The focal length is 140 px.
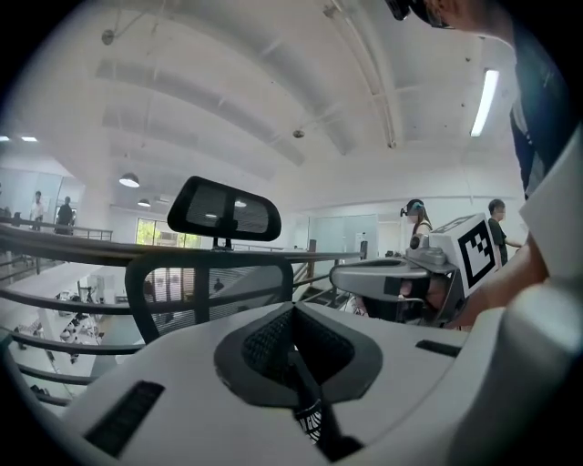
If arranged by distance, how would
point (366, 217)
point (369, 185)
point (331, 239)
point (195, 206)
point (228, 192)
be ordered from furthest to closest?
point (331, 239) → point (366, 217) → point (369, 185) → point (228, 192) → point (195, 206)

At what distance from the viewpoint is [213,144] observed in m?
3.018

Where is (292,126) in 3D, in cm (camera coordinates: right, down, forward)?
(1.6, -242.8, 265.1)

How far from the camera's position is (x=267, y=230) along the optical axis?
0.503 meters

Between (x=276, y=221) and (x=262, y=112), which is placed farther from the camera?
(x=262, y=112)

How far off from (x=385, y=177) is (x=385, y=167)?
0.220m

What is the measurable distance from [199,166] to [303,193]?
136.78 inches

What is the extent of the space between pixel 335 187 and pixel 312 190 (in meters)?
0.696

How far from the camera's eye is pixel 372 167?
9.166ft

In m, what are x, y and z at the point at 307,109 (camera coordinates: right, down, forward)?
(0.288, -2.333, 2.070)

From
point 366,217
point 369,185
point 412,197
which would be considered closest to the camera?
point 412,197

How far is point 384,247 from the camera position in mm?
4352

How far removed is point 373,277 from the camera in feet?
0.401

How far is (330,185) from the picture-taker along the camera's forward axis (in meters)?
3.501

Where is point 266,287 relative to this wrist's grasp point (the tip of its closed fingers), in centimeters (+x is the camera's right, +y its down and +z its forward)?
(-10.6, 15.5, 39.1)

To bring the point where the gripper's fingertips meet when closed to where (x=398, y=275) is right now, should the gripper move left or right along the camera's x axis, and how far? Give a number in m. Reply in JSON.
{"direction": "right", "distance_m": 0.097}

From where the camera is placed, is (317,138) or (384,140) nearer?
(384,140)

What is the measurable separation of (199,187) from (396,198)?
3369 millimetres

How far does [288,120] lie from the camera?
8.220 feet

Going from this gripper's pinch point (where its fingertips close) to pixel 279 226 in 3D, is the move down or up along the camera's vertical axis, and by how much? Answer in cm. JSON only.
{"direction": "up", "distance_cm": 7.9}

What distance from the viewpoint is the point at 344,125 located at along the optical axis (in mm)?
2378

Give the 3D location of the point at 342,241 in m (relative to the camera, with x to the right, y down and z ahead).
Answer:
(1.740, 0.303, 4.625)

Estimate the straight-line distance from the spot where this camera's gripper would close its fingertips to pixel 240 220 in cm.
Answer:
40.4

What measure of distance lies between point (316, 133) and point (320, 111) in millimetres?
583

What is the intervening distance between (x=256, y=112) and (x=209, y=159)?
2156 millimetres

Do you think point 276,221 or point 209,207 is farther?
point 276,221

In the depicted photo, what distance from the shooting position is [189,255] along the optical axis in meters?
0.325
